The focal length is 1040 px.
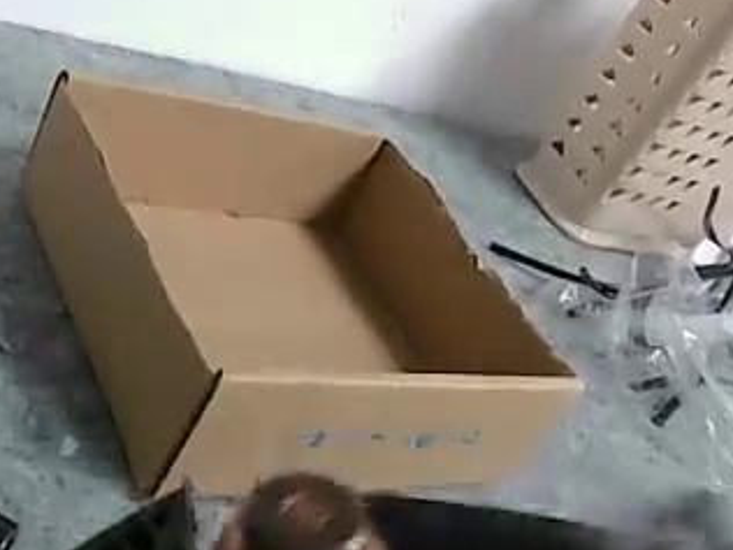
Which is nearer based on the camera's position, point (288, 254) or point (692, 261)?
point (288, 254)

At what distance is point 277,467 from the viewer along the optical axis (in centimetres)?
30.5

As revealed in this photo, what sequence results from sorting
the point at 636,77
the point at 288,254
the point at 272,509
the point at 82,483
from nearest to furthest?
the point at 272,509, the point at 82,483, the point at 288,254, the point at 636,77

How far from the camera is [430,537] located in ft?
0.451

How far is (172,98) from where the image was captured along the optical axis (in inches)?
14.93

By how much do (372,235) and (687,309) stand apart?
189 millimetres

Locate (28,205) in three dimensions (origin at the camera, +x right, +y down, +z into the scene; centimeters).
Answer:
(-12.0, -2.5, 36.7)

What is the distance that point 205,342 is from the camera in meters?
0.359

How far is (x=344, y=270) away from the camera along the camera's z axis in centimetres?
44.6

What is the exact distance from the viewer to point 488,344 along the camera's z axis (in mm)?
398

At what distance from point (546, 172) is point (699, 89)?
93 millimetres

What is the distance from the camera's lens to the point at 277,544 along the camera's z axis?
0.112 meters

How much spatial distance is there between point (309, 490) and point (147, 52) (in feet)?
1.433

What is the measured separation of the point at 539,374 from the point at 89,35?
0.895ft

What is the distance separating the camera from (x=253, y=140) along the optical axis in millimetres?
412

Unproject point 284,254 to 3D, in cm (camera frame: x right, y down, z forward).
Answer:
(-3.4, -0.9, 43.1)

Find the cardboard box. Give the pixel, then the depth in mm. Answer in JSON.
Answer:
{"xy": [330, 437], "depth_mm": 305}

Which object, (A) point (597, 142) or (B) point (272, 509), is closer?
(B) point (272, 509)
